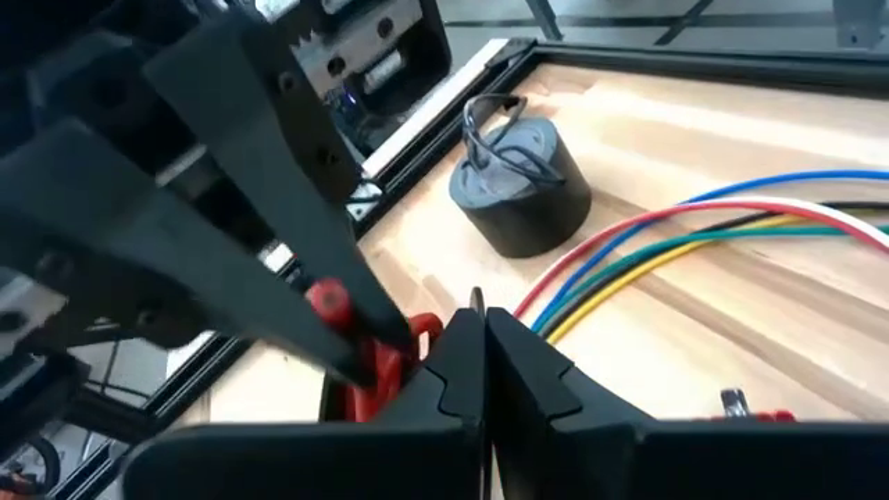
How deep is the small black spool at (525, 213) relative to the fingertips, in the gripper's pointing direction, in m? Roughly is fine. 0.25
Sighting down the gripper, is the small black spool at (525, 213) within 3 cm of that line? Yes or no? no
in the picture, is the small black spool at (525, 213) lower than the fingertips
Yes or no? no
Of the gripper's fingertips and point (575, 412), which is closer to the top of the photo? the gripper's fingertips
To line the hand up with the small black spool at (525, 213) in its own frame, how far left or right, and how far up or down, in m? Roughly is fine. right: 0.05, then down: 0.04
